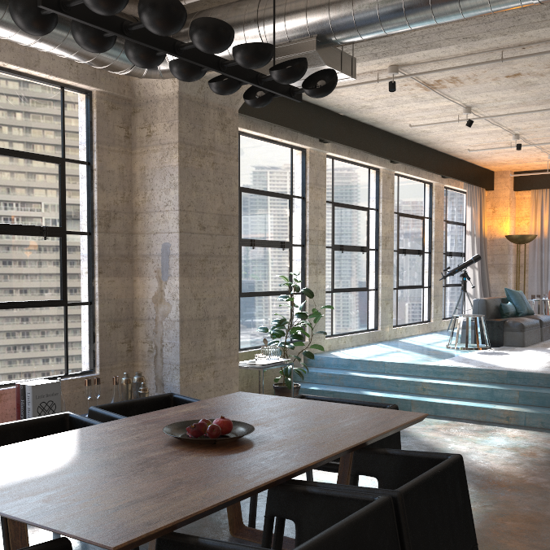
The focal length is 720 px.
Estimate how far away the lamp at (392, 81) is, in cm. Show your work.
Edge pixels: (393, 64), (393, 92)
Real size ≈ 29.0 cm
Apparent size = 92 - 64 = 28 px
Distance from the camera = focal length * real size / apparent size = 720 * 29.0 / 28 = 745.7 cm
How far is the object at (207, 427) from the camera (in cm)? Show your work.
Edge pixels: (186, 432), (232, 424)
Real size ≈ 22.3 cm
Apparent size = sqrt((232 - 186)^2 + (432 - 424)^2) = 47 px
Distance from the camera = focal length * real size / apparent size = 720 * 22.3 / 47 = 341.6 cm
